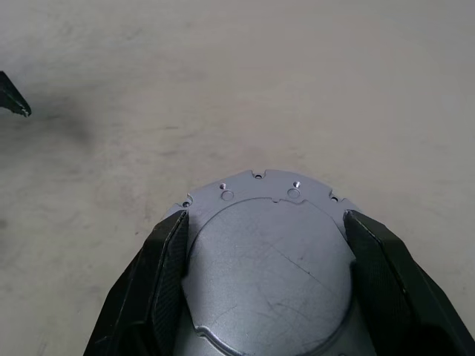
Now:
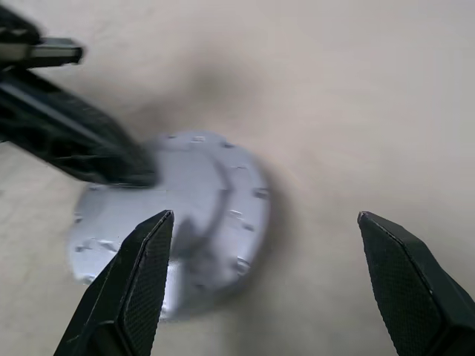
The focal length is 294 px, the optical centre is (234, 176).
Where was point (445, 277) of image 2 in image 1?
on the gripper
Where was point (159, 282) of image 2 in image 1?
on the gripper
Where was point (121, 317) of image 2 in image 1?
on the gripper
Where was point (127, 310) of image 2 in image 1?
on the gripper
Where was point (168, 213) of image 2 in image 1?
on the gripper
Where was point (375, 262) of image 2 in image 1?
on the gripper
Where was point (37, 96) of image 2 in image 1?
moved
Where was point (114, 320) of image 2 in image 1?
on the gripper
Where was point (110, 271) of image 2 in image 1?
on the gripper
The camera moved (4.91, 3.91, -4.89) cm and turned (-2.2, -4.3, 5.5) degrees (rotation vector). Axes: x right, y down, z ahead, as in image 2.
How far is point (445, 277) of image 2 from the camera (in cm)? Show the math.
Match in image 1: it moves with the camera, so can't triangulate
Depth by eye ≈ 6.8 cm
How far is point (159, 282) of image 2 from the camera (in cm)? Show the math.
Match in image 1: it moves with the camera, so can't triangulate
Depth by eye ≈ 8.1 cm
